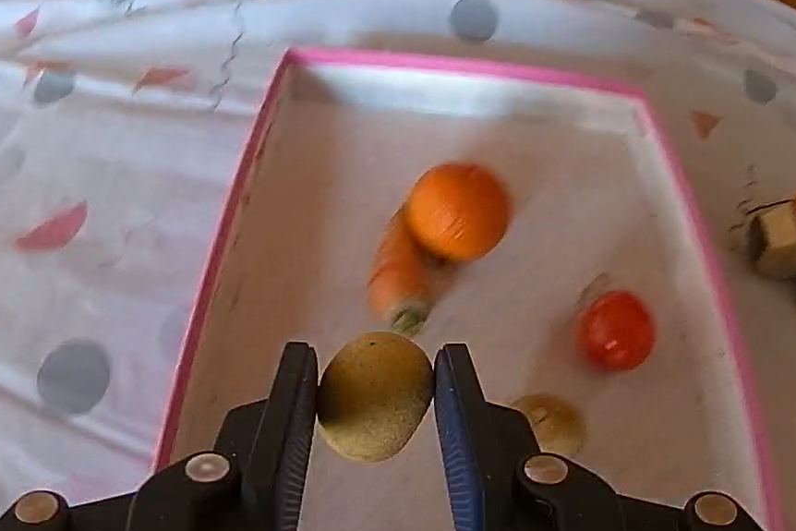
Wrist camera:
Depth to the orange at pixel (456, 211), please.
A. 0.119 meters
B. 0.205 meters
B
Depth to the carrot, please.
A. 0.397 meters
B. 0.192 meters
B
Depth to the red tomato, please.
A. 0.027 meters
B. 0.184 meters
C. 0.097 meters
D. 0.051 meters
B
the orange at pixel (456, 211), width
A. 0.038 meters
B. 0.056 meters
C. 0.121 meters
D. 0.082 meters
A
